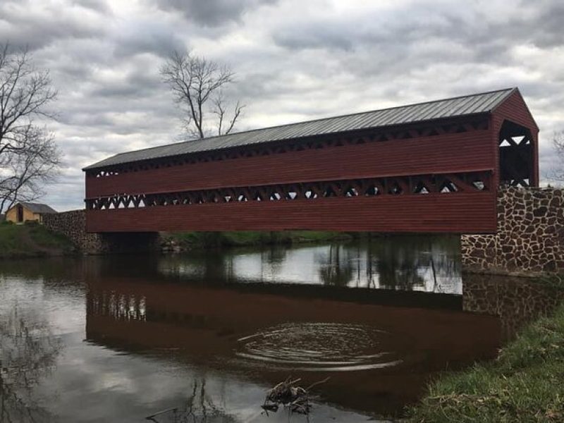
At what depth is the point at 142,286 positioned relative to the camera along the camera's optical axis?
16.6 meters

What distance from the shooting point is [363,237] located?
1919 inches

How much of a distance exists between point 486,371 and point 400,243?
33.9 metres

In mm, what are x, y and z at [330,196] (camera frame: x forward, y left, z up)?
(19453, -1923, 595)

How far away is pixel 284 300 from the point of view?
13281 mm

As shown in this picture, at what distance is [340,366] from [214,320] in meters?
4.40

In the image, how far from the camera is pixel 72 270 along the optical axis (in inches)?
875

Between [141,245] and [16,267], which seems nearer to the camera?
[16,267]

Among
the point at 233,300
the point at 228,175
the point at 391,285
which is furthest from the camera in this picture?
the point at 228,175

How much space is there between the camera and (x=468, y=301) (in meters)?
12.5

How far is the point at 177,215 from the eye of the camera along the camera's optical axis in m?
24.3

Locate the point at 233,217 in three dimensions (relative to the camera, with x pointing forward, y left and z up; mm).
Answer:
(21625, 2107, -262)

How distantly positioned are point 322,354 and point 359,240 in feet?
129

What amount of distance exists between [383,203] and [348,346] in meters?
9.78

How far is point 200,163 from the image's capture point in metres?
23.2

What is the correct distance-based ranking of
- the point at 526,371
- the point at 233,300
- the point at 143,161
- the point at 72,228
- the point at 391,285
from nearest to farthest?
the point at 526,371
the point at 233,300
the point at 391,285
the point at 143,161
the point at 72,228

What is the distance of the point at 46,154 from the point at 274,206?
18.2 m

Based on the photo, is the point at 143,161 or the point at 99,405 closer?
the point at 99,405

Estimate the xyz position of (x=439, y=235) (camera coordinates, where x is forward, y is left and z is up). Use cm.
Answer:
(5078, -1615, -242)

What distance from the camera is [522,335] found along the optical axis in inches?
308

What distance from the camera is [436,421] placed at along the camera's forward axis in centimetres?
448

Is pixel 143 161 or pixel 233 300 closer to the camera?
pixel 233 300

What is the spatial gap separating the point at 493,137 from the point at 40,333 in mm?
13293
